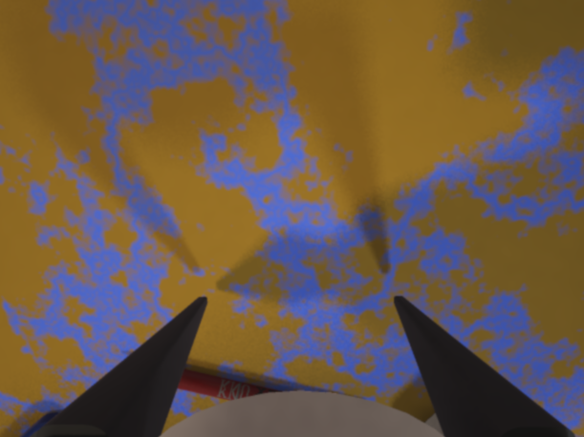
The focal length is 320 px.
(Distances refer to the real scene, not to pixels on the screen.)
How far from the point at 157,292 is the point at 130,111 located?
0.231 ft

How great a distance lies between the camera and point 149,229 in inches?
4.89

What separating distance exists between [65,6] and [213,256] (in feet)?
0.307

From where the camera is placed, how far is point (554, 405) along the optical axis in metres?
0.146

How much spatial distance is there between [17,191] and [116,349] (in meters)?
0.076

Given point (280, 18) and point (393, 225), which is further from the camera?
point (393, 225)

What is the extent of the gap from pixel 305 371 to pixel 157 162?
0.351 ft

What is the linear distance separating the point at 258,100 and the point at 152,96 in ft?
0.117

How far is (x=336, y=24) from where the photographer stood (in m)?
0.101

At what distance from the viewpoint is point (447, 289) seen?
12.9 cm

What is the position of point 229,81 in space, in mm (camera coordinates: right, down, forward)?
(-20, -45, 107)

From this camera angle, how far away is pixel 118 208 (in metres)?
0.122

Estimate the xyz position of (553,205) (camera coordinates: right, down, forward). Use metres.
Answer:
(0.094, -0.005, 0.117)

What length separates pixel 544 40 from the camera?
100 mm

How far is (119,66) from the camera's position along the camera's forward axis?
106mm

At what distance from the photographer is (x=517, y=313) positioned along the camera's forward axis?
13.1 cm

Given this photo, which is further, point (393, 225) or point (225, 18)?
point (393, 225)

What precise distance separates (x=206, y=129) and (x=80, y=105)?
0.141ft

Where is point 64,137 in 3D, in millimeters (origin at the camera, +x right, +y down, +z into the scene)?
(-80, -28, 114)

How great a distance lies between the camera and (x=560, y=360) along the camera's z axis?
0.138m
